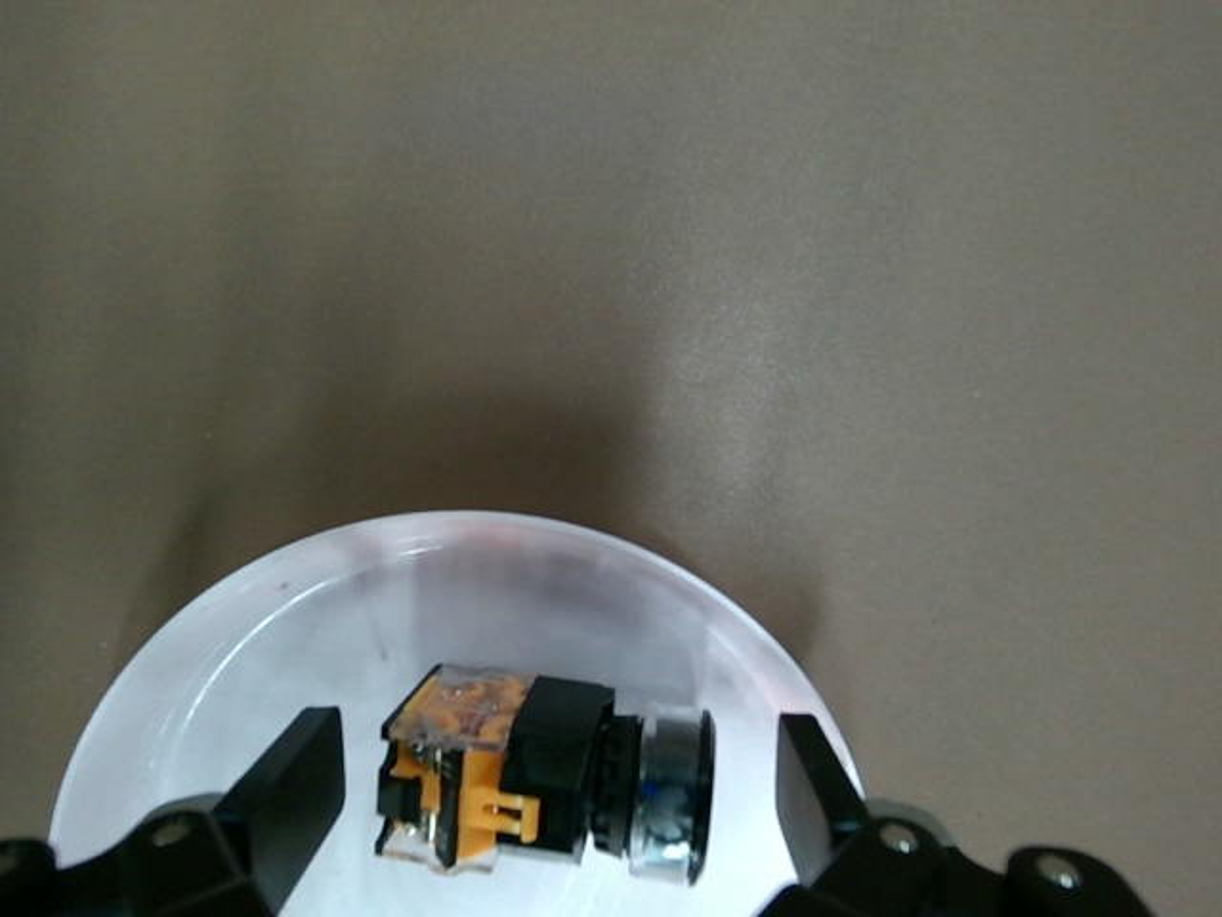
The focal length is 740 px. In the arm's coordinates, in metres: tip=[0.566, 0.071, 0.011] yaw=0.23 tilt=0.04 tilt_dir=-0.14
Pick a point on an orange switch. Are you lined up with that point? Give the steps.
Orange switch: pixel (545, 786)
Spot straight below the gripper: (566, 730)
Offset right in the image ≈ -0.004 m
Offset up in the image ≈ 0.000 m
Image right, in the arm's axes = (cos(yaw), sin(yaw)) = (cos(0.23), sin(0.23)) = (0.974, 0.228)
Image up, in the arm's axes = (-sin(yaw), cos(yaw)) = (-0.228, 0.974)
Move = offset right * image right + offset up * image up = -0.004 * (0.974, 0.228) + 0.000 * (-0.228, 0.974) = (-0.004, -0.001) m
Target = tip + move = (0.566, 0.071) + (-0.004, -0.001) = (0.562, 0.070) m
Distance to move = sqrt((-0.004)^2 + (-0.001)^2) = 0.004 m
Lined up (within 0.02 m)? 0.004 < 0.02, so yes
